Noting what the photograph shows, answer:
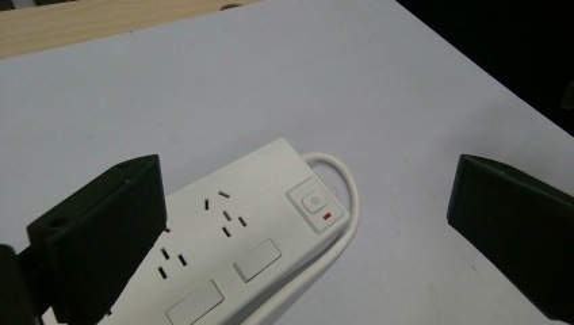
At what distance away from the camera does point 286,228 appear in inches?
7.88

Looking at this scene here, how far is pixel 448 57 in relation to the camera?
419 mm

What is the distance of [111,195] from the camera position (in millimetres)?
67

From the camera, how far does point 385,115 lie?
1.054 feet

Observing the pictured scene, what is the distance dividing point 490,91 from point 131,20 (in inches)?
18.28

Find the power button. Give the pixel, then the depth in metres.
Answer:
(312, 202), 0.214 metres

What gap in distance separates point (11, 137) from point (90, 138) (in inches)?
1.98

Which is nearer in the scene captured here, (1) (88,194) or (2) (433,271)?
(1) (88,194)

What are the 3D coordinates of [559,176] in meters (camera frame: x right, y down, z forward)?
(0.317, 0.016, 0.339)

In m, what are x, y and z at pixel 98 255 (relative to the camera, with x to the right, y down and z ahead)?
(-0.040, 0.020, 0.062)

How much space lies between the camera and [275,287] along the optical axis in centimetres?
18.9

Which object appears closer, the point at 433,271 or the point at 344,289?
the point at 344,289

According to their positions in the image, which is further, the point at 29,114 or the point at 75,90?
the point at 75,90

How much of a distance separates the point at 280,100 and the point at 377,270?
178 millimetres

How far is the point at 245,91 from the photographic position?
0.291 meters

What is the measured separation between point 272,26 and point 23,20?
25.8cm

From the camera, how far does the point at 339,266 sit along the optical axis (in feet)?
0.725

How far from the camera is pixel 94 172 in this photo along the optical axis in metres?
0.217
